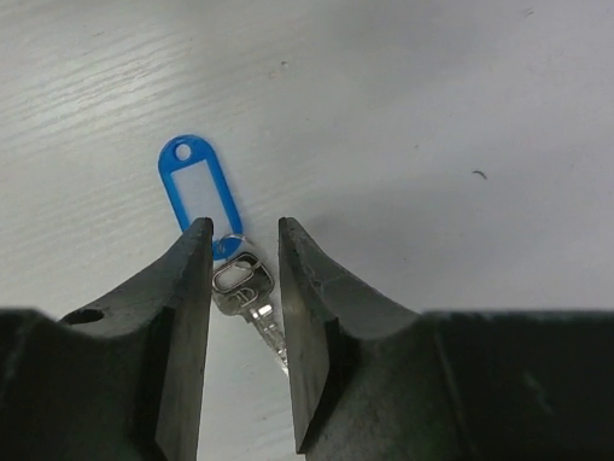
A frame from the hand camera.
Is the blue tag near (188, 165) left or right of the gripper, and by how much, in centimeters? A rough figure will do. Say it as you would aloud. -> two centimetres left
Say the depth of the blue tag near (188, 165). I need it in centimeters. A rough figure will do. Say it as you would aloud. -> eighteen centimetres
